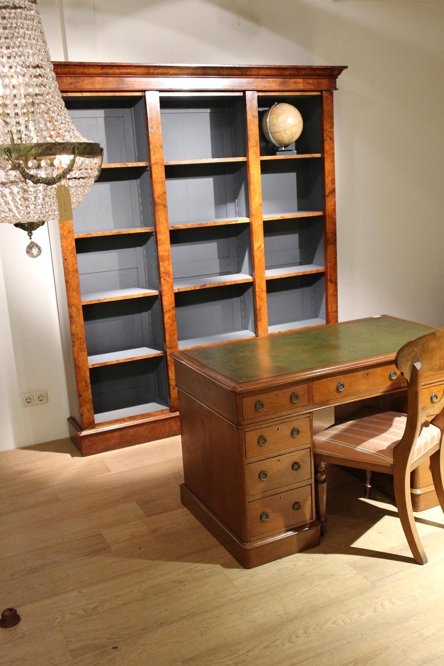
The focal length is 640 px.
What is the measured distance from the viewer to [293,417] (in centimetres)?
272

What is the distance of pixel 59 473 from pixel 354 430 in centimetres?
191

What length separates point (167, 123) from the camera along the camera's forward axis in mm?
4379

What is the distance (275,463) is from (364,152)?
324 centimetres

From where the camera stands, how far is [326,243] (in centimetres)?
472

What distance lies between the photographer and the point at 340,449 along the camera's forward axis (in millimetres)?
2754

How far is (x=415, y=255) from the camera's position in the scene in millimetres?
5551

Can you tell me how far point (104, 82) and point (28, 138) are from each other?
6.91ft

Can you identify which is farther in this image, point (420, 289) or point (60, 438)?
point (420, 289)

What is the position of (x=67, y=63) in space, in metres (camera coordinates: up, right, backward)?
(1.55, -0.88, -3.67)

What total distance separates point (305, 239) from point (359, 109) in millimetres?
1112

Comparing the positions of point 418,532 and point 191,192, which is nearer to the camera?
point 418,532

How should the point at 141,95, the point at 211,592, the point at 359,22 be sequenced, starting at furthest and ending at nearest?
1. the point at 359,22
2. the point at 141,95
3. the point at 211,592

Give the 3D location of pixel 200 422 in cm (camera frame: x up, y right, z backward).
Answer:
(-41, -10, -296)

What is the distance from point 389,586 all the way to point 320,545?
388 millimetres

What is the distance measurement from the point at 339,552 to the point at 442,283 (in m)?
3.57

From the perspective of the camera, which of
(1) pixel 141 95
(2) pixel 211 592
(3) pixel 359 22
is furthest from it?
(3) pixel 359 22

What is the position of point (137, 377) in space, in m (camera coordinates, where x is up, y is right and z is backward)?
(-0.32, -0.60, -4.56)

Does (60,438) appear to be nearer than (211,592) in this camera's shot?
No

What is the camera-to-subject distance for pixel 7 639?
2424mm

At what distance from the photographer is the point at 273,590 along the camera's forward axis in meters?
2.60

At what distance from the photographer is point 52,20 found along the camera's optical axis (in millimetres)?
3932

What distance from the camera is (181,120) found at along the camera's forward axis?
442 centimetres
